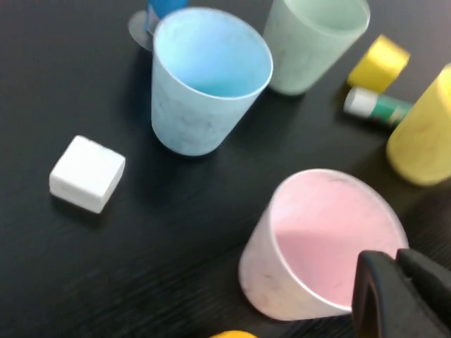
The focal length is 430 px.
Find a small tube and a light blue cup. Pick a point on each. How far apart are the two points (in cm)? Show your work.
Small tube: at (377, 107), depth ≈ 42.1 cm
Light blue cup: at (208, 77), depth ≈ 32.6 cm
Gap across the image ≈ 16.1 cm
Depth gap = 42.1 - 32.6 = 9.5 cm
Straight-line distance = √(gap across the image² + depth gap²) = √(16.1² + 9.5²) = 18.7 cm
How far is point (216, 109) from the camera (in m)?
0.27
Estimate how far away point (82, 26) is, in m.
0.39
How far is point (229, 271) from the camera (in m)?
0.30
